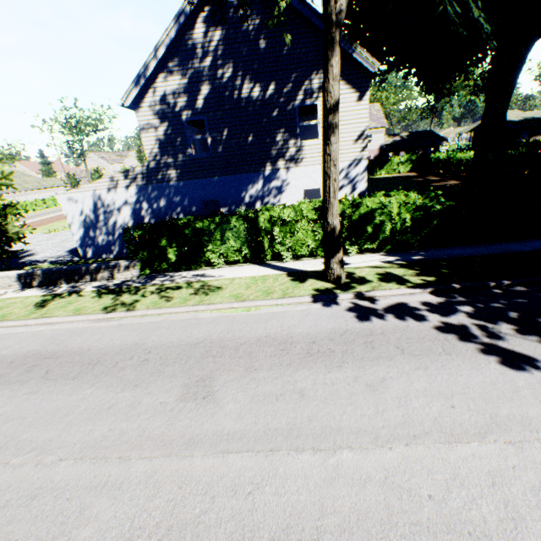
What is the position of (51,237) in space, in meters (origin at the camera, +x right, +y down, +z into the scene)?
(-17.91, -2.67, 22.17)

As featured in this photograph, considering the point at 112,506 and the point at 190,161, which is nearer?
the point at 112,506

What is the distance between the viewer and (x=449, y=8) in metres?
10.5

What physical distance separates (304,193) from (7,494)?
22.3 metres

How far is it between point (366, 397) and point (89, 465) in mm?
4566

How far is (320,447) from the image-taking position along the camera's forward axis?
13.2 ft

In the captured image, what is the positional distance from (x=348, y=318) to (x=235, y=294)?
11.9 ft

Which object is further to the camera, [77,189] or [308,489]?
[77,189]

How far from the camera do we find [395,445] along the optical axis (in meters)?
3.94

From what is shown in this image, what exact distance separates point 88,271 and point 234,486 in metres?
10.7

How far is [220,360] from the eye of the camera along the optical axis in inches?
238

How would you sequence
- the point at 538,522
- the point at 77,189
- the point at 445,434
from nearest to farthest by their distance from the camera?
the point at 538,522 < the point at 445,434 < the point at 77,189

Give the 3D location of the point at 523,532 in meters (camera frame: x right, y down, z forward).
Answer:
(2.75, 2.84, 2.94)

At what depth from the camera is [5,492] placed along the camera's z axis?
3.92 meters

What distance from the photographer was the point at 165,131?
1226cm

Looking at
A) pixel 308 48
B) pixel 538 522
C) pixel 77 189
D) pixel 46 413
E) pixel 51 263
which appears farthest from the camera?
pixel 51 263

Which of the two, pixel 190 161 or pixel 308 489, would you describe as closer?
pixel 308 489

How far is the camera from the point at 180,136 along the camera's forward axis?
1232cm

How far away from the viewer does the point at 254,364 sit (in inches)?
229

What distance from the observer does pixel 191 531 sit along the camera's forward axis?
128 inches

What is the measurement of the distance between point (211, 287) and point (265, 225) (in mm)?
3232

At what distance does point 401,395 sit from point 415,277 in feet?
15.8

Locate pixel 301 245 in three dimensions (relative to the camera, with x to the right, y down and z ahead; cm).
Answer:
(121, -98, 1062)
